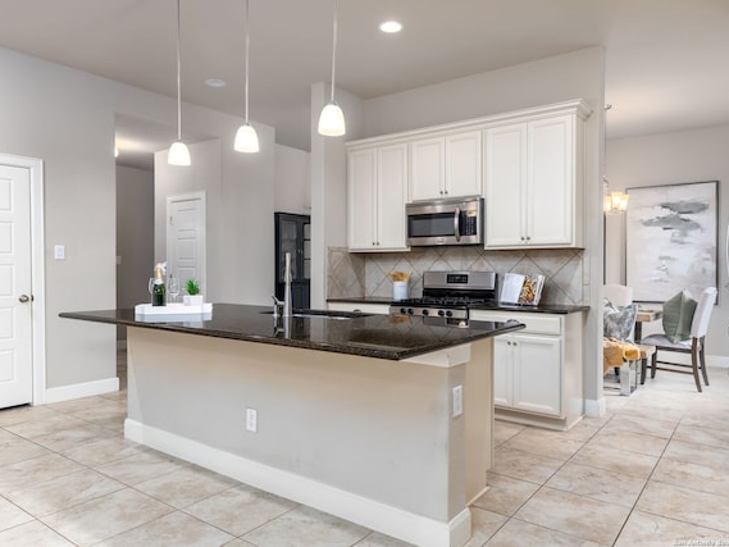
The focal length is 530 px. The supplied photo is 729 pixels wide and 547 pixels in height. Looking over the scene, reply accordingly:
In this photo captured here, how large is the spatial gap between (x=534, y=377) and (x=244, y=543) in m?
2.38

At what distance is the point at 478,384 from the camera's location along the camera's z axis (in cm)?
261

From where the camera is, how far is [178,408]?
127 inches

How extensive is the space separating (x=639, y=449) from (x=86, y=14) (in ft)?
15.5

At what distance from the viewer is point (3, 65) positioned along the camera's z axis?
4.24 m

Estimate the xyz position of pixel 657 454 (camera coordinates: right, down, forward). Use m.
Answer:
(1.86, 1.14, 3.30)

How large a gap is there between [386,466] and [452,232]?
253cm

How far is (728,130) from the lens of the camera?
19.8 feet

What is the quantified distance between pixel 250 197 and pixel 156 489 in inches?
158

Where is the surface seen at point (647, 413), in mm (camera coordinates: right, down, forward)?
(2297, 1132, 4233)

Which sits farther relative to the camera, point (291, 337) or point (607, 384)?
point (607, 384)

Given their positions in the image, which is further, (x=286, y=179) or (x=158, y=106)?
(x=286, y=179)

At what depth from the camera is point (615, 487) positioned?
2787 mm

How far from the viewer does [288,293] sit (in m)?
2.94

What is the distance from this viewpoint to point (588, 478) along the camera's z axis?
2908mm

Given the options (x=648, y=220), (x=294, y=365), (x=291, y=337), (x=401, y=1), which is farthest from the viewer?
(x=648, y=220)

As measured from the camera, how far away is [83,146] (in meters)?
4.74

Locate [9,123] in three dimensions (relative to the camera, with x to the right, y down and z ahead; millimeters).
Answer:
(-2851, -1205, 4281)

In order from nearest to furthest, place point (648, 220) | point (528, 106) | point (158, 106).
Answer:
point (528, 106), point (158, 106), point (648, 220)

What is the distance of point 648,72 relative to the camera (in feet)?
15.0

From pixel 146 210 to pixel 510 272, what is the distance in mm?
6136

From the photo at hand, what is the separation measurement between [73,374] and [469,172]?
3.86 meters

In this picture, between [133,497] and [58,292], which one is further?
[58,292]
